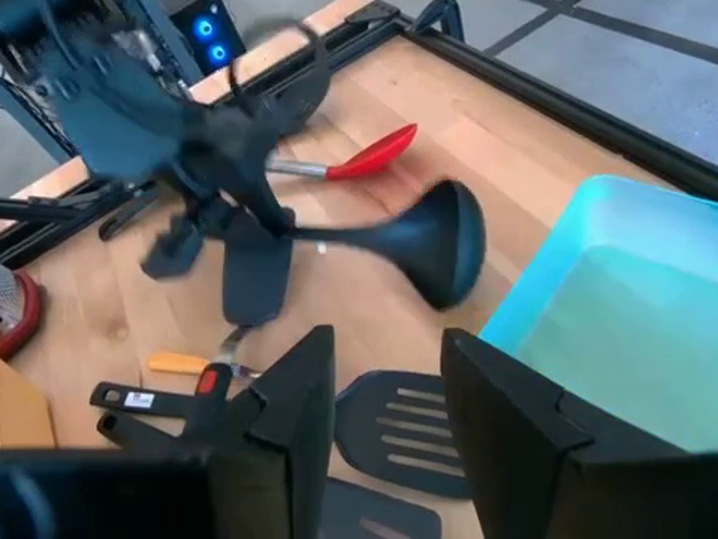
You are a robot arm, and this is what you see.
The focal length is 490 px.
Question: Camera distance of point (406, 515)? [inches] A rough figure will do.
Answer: 11 in

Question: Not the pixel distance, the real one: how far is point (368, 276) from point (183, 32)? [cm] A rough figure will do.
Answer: 205 cm

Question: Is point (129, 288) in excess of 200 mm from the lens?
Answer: Yes

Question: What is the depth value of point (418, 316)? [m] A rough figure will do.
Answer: 0.41 m

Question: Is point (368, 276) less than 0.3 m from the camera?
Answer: No

